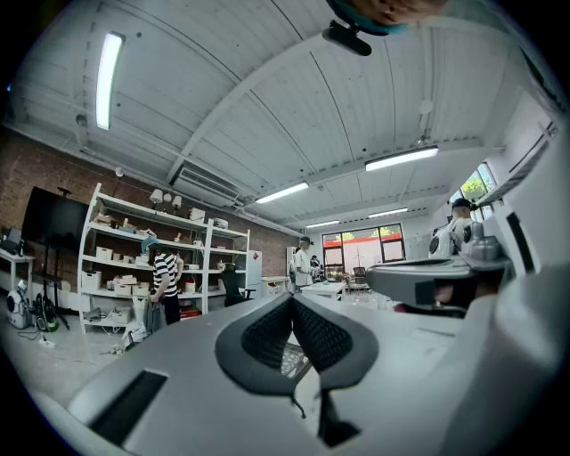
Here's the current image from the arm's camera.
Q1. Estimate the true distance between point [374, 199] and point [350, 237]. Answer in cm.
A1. Approx. 229.2 centimetres

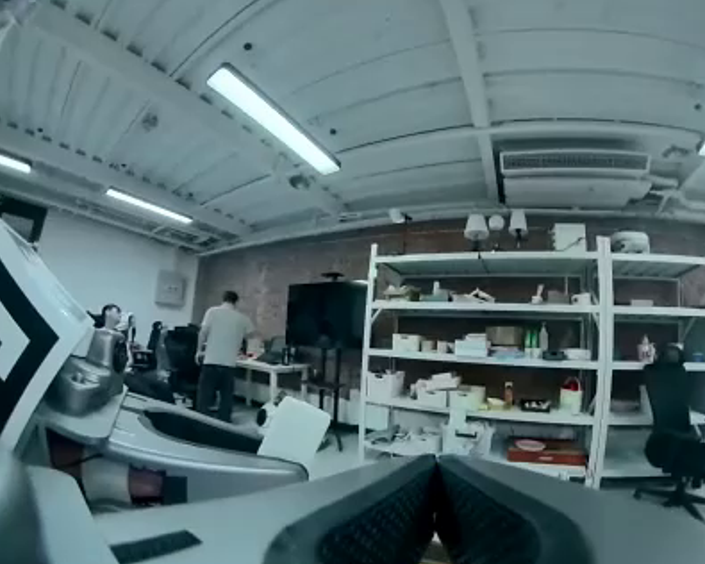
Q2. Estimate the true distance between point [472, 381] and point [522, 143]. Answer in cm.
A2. Approx. 230.1 centimetres

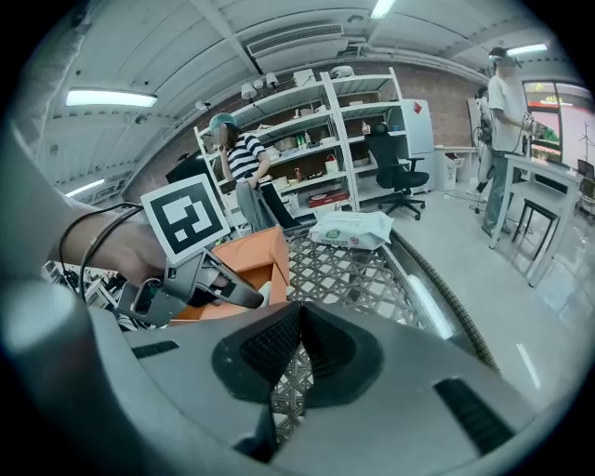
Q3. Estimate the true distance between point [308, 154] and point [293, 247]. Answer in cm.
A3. Approx. 231.4 centimetres

